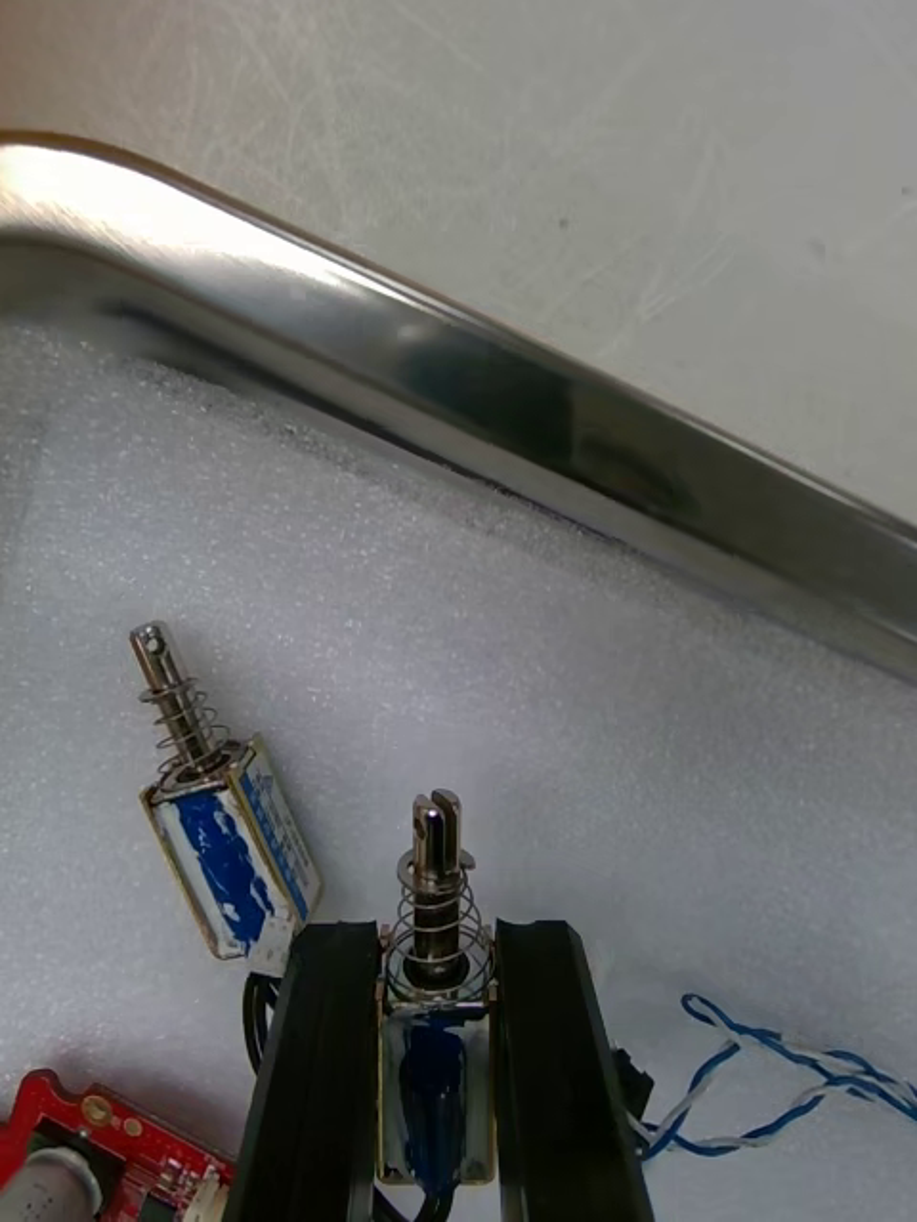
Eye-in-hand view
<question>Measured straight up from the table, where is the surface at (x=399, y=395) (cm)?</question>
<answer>2.8 cm</answer>
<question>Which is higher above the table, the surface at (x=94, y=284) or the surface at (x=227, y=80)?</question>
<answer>The surface at (x=94, y=284)</answer>
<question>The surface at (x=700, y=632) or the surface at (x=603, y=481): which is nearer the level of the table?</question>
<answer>The surface at (x=700, y=632)</answer>
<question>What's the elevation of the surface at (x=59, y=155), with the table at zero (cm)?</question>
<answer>3.1 cm</answer>
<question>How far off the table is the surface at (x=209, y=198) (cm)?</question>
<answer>3.0 cm</answer>
